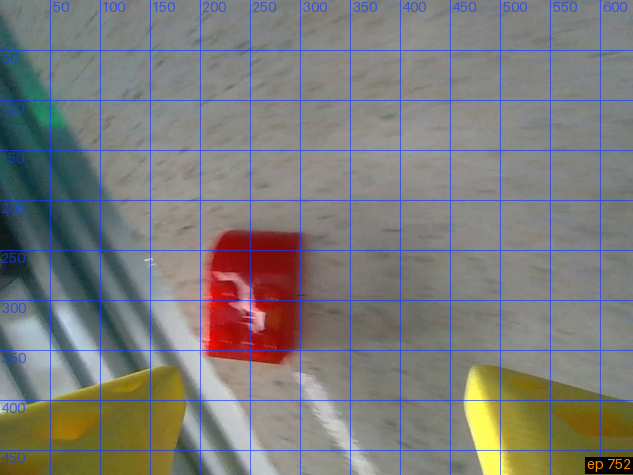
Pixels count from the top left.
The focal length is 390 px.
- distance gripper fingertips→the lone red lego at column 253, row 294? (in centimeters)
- approx. 5.7cm
